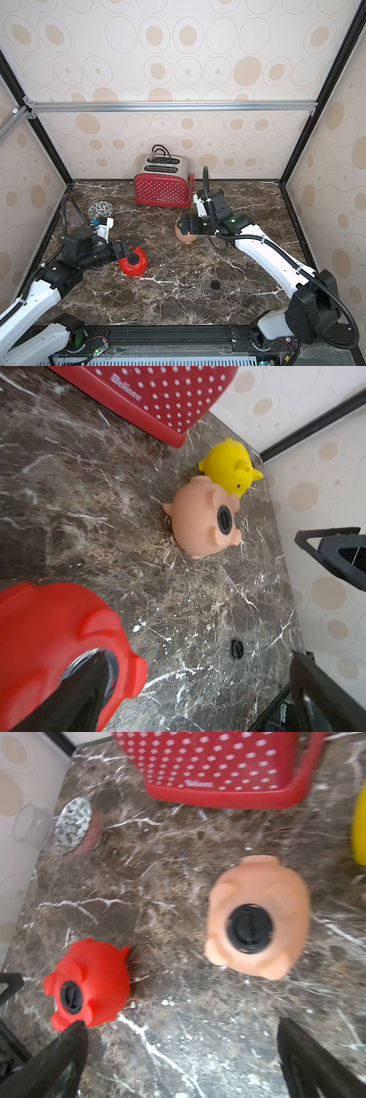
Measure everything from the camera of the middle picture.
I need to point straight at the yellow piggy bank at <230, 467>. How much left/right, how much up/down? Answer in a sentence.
Move the gripper 6.5cm to the right and 3.8cm up.

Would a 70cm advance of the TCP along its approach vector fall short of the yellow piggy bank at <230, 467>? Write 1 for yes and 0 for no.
0

